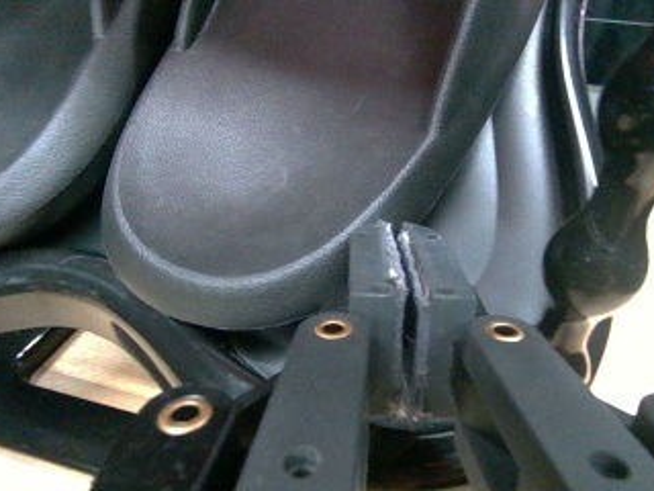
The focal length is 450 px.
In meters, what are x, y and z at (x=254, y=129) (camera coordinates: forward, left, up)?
(0.150, 0.024, 0.039)

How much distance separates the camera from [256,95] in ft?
0.512

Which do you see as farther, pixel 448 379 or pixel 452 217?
pixel 452 217

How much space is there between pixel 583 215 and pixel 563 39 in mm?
104

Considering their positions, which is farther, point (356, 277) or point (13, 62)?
point (13, 62)

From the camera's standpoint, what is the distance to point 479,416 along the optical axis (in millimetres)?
69

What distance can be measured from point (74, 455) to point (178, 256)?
128mm

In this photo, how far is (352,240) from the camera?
0.317ft

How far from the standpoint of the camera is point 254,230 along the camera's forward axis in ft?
0.426

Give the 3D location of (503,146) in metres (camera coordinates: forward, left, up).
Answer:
(0.137, -0.056, 0.032)

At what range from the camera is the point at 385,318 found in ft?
0.261

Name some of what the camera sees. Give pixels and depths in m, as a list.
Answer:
- rack post (630, 205): 0.062 m

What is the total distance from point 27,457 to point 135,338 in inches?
5.13

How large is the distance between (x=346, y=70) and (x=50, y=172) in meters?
0.097

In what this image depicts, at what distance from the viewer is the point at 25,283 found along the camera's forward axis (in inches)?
5.00

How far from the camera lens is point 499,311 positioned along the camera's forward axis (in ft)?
0.362

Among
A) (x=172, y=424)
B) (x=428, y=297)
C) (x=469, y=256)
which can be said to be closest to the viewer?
(x=172, y=424)

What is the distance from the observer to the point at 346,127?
145 mm
